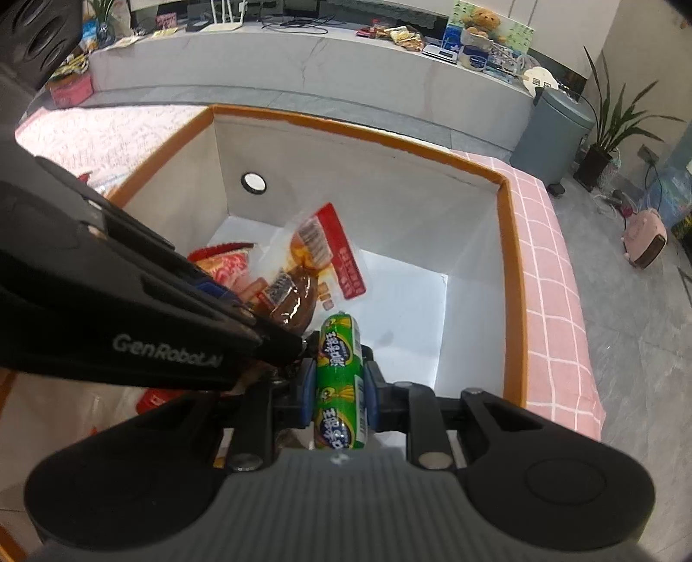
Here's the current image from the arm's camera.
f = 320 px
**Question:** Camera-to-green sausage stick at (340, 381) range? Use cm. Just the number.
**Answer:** 12.5

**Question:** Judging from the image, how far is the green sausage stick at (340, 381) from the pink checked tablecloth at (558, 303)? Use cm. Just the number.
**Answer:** 26.3

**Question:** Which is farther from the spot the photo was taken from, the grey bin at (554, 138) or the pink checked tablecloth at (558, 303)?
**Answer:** grey bin

